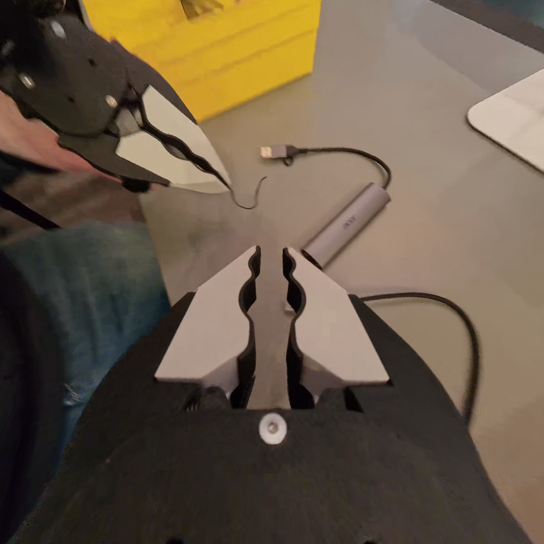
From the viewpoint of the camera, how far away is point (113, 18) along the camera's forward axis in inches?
13.90

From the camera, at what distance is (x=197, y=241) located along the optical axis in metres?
0.263

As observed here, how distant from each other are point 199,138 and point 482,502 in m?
0.252

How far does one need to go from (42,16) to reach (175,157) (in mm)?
97

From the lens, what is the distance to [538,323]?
0.610 ft

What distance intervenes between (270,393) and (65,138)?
242mm

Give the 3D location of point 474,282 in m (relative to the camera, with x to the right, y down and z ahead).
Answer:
(0.182, 0.009, 0.206)

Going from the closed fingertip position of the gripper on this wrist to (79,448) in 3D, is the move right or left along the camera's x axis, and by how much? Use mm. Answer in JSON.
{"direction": "left", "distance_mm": 42}

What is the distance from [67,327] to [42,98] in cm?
22.8

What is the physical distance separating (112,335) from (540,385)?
1.350 feet

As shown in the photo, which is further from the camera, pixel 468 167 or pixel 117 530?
pixel 468 167

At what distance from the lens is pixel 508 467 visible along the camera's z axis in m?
0.154

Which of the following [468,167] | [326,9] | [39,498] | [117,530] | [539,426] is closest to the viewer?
[117,530]

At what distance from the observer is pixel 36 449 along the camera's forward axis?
0.660ft

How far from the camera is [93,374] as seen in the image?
25.6 cm

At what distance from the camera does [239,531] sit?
1.46 inches

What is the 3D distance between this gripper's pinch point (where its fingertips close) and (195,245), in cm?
14.1

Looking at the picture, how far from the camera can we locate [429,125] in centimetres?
28.7

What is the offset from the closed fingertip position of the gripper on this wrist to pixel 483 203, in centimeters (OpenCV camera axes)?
(21.7, -5.6, 8.3)

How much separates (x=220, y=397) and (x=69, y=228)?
39.8 centimetres

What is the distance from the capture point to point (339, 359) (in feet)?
0.225

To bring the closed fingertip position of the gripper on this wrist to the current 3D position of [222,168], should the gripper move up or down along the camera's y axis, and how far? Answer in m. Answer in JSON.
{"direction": "up", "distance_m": 0.085}

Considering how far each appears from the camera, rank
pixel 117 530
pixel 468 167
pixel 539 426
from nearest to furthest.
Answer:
pixel 117 530, pixel 539 426, pixel 468 167

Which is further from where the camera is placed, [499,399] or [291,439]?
[499,399]

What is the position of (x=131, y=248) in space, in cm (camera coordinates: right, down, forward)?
(-20.2, -3.4, 32.8)

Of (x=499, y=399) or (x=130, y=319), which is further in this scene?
(x=130, y=319)

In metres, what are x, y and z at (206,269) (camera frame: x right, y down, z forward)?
(-0.070, -0.003, 0.247)
